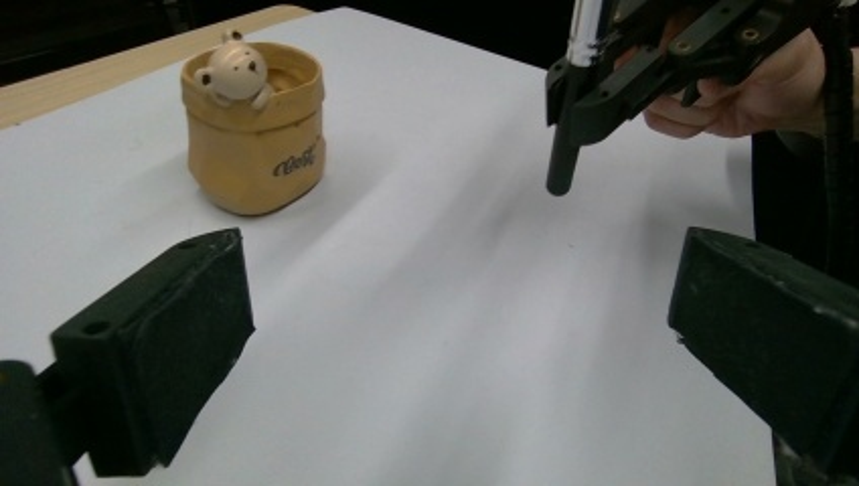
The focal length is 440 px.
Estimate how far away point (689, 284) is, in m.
0.08
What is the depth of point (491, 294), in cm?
25.3
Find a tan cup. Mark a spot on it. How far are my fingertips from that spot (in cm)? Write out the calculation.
Where the fingertips would meet: at (469, 268), depth ≈ 11.2 cm
Tan cup: at (254, 146), depth ≈ 23.7 cm
Forward = object depth − fingertip depth = 23.7 − 11.2 = 12.5 cm
Right of the fingertips ≈ -10.5 cm
Down from the fingertips ≈ -5.8 cm
Straight-line distance = √(forward² + right² + down²) = √(12.5² + (-10.5)² + (-5.8)²) = 17.3 cm
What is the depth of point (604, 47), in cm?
16.6
